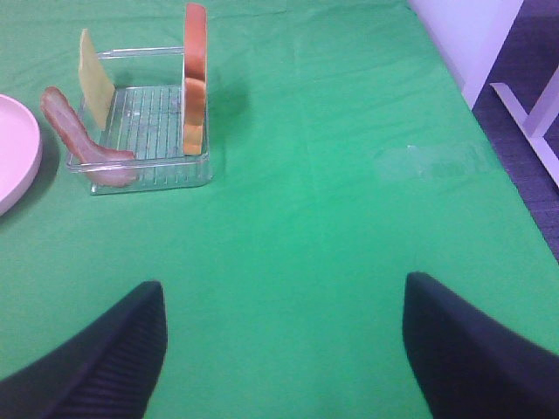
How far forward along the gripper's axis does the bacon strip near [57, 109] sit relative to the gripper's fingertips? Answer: 30.5 centimeters
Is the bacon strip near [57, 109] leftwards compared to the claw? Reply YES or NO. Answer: YES
